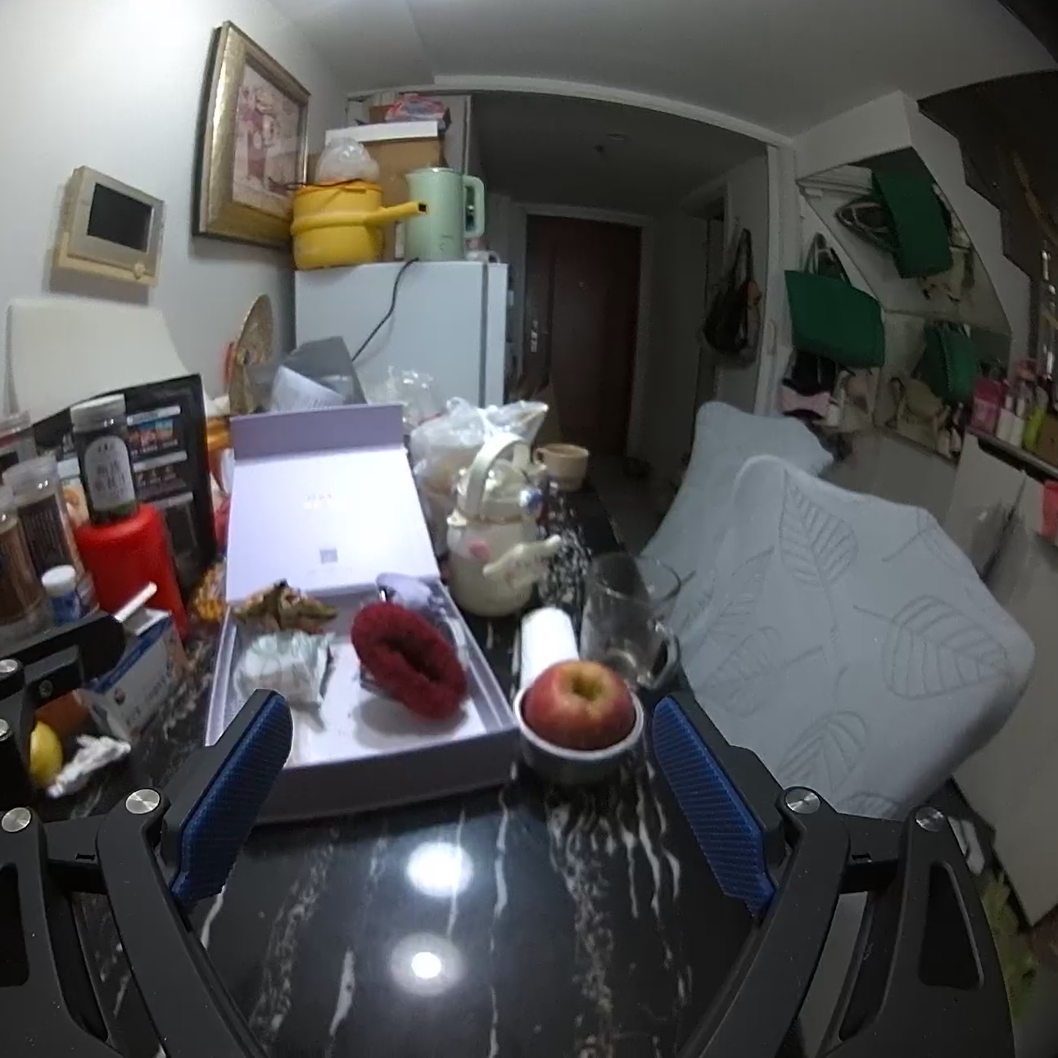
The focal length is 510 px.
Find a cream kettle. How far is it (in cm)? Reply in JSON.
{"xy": [499, 557], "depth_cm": 50.9}
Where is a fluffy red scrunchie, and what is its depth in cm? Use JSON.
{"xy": [403, 653], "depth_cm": 39.0}
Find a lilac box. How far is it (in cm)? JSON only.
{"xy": [326, 513], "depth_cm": 55.1}
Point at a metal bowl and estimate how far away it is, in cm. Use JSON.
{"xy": [549, 760], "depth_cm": 33.2}
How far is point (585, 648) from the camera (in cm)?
45.6
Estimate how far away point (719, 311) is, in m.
1.924
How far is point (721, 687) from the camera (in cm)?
51.1
